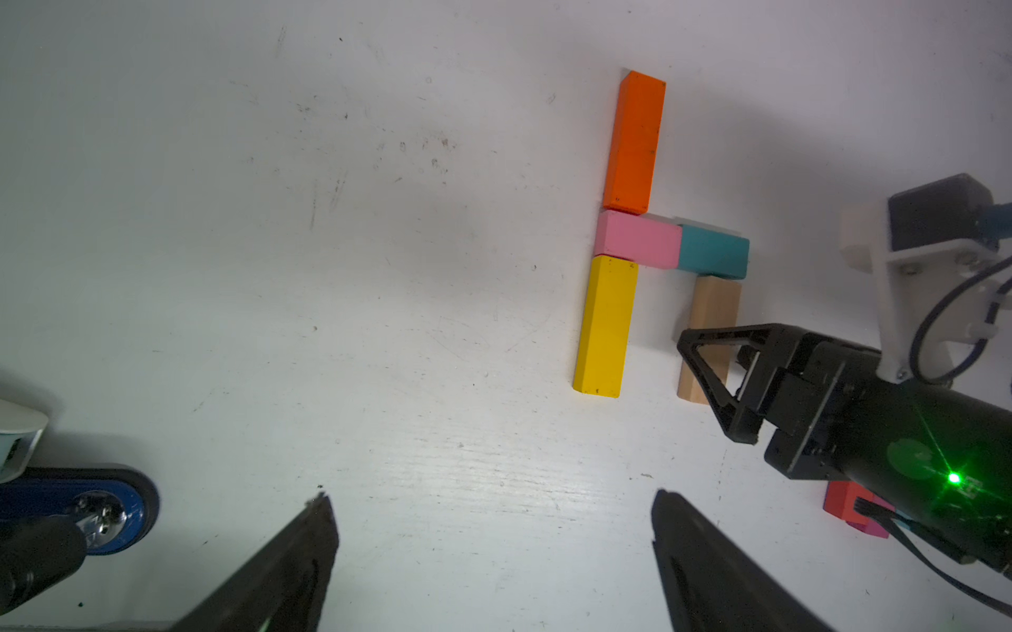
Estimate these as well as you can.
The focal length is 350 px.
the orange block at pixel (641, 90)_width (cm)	3.2
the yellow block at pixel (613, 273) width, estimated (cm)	3.2
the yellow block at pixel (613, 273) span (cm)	8.7
